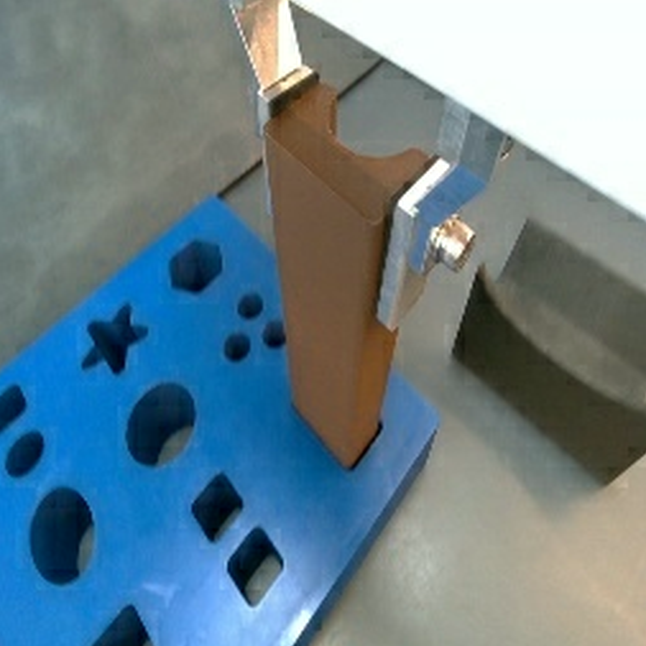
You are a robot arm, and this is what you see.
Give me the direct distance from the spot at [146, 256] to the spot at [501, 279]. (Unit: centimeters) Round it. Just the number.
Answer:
28
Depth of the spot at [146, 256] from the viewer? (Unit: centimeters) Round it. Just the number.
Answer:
30
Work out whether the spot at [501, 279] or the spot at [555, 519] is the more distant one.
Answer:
spot at [501, 279]
